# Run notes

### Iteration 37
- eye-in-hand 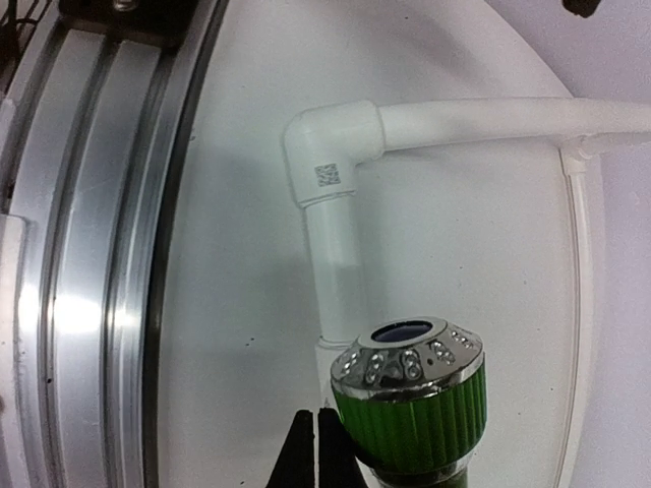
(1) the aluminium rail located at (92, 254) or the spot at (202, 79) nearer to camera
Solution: Should be the aluminium rail located at (92, 254).
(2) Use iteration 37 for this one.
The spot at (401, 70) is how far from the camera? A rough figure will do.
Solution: It's 9 inches away.

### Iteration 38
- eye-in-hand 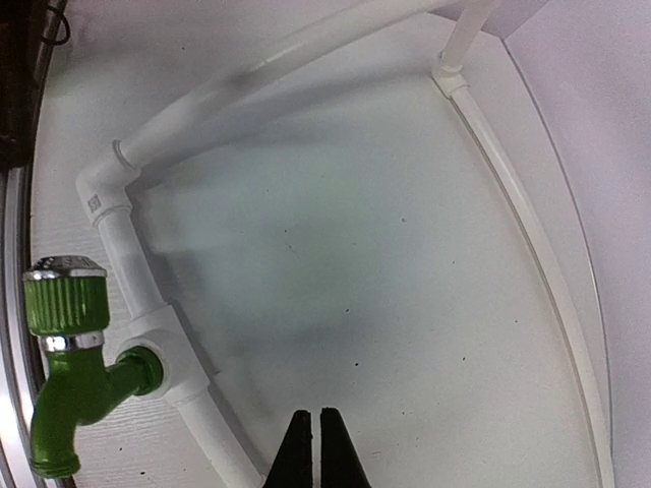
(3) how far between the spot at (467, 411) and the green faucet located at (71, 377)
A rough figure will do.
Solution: ~13 inches
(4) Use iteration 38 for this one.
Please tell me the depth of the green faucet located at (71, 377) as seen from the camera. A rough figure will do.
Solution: The green faucet located at (71, 377) sits about 4 inches away.
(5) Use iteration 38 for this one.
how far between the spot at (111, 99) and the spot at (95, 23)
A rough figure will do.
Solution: It's about 5 inches.
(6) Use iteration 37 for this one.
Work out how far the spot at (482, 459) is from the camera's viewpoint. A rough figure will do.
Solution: It's 11 inches away.
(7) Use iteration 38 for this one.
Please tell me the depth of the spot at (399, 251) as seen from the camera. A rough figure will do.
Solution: I'd say 13 inches.
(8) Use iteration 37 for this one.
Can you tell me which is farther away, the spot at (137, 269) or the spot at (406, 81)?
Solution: It would be the spot at (406, 81).
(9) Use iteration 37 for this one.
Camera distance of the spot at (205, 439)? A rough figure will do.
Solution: Estimated at 6 inches.
